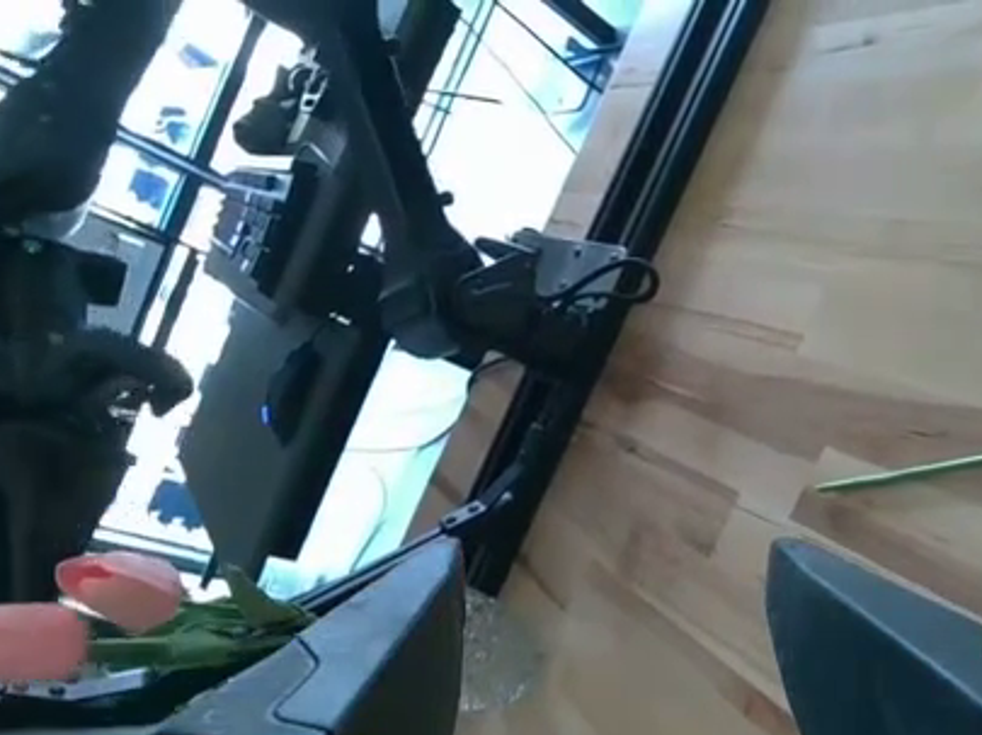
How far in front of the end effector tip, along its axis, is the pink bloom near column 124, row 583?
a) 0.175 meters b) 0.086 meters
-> a) 0.175 meters
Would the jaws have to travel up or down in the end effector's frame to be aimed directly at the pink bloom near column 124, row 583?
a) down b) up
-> a) down
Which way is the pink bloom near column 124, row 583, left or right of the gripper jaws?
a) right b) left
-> b) left
